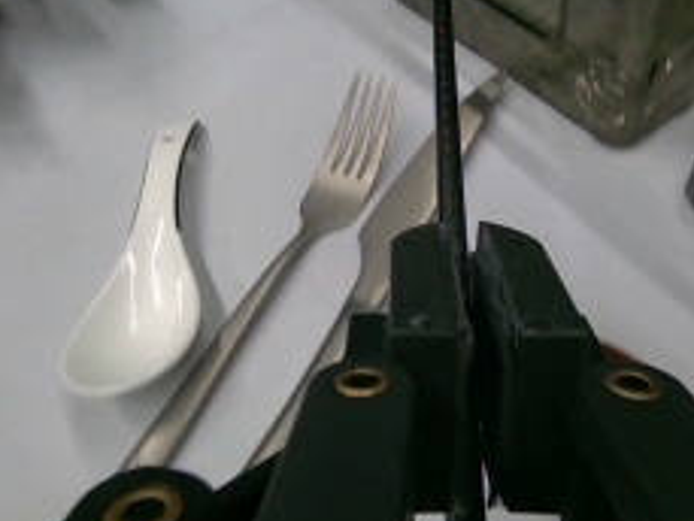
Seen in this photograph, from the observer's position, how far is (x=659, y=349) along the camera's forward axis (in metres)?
0.189

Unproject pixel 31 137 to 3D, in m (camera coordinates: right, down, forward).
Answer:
(-0.140, -0.055, 0.301)

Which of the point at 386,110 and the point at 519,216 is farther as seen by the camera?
the point at 386,110

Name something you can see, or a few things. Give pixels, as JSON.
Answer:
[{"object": "black chopstick", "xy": [443, 77]}]

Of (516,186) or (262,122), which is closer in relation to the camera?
(516,186)

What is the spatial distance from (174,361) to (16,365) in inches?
2.78

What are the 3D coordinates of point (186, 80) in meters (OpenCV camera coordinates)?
(-0.073, -0.083, 0.305)

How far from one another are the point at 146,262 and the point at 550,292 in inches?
6.98

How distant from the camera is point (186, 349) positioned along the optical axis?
0.200 metres

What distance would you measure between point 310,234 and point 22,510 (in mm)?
121

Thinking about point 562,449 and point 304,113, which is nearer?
point 562,449

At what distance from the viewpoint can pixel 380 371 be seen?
7.2 centimetres

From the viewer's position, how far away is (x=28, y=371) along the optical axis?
228 millimetres

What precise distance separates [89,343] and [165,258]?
3.7 centimetres

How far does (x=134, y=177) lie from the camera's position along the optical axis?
273 mm

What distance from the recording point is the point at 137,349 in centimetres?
20.5

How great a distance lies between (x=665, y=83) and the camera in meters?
0.216

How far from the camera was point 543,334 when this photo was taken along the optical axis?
7.2cm
